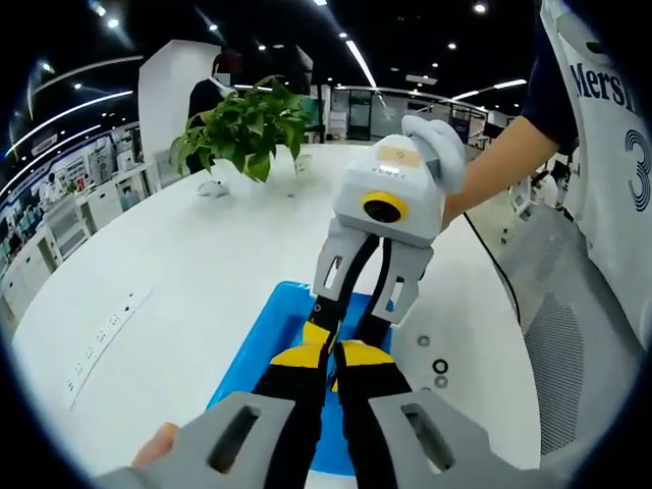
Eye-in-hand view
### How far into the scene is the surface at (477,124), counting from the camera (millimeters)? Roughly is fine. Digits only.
4247

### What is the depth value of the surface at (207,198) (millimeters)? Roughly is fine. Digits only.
605

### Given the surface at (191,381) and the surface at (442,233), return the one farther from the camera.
surface at (442,233)

